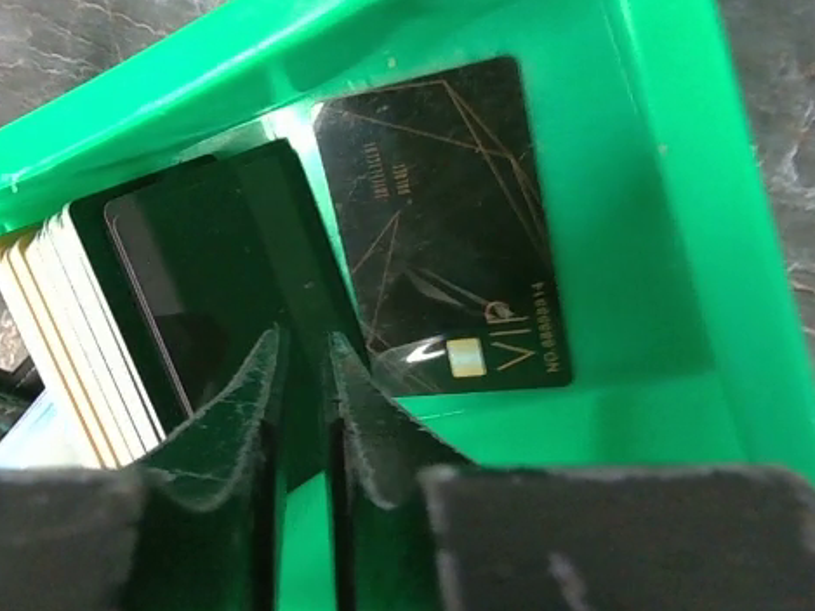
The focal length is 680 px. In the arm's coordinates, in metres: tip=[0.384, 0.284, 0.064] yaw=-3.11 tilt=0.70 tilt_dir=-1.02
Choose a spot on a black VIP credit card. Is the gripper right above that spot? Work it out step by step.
Black VIP credit card: at (428, 158)
Going straight down, the gripper lands at: (351, 298)
Gap right in the image ~ 0.017 m
Gap up in the image ~ 0.036 m
Image right, in the arm's axes = (cos(yaw), sin(yaw)) = (cos(-3.11), sin(-3.11)) = (-1.000, -0.032)
Image up, in the arm's axes = (-sin(yaw), cos(yaw)) = (0.032, -1.000)
Move = gap right * image right + gap up * image up = 0.017 * (-1.000, -0.032) + 0.036 * (0.032, -1.000) = (-0.016, -0.037) m
Target = tip + move = (0.384, 0.284) + (-0.016, -0.037) = (0.368, 0.247) m
Length of the move = sqrt((-0.016)**2 + (-0.037)**2) = 0.040 m
Lined up (within 0.02 m)? 0.040 >= 0.02, so no
